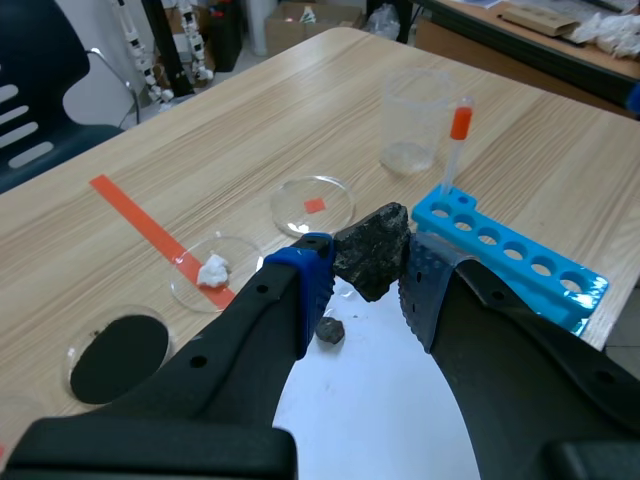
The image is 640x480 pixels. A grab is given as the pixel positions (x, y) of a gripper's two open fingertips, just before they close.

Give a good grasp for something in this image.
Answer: [[375, 107], [453, 114]]

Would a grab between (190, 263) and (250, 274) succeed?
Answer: Yes

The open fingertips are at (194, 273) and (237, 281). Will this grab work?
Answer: Yes

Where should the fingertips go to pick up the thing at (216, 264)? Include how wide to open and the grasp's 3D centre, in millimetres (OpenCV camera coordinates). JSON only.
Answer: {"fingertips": [[181, 275], [247, 275]], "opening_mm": 64, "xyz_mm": [-105, 27, 378]}

